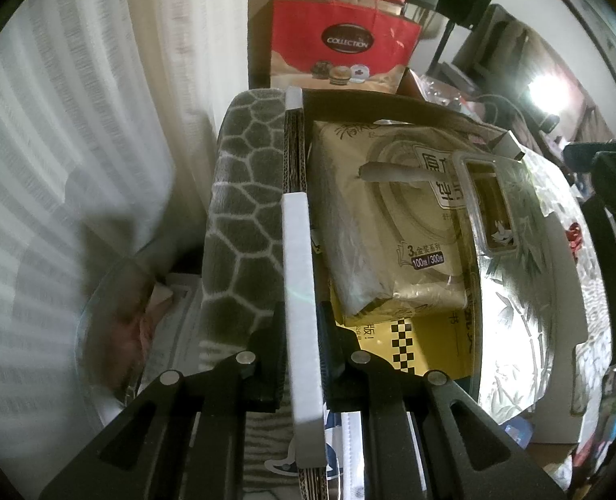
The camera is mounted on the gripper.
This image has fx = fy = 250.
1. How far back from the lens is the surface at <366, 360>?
7.4 centimeters
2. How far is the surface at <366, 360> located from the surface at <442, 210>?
8.9 centimeters
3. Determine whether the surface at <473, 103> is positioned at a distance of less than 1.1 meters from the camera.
yes
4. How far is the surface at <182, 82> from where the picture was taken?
17.3 centimeters
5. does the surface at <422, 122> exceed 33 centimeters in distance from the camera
no
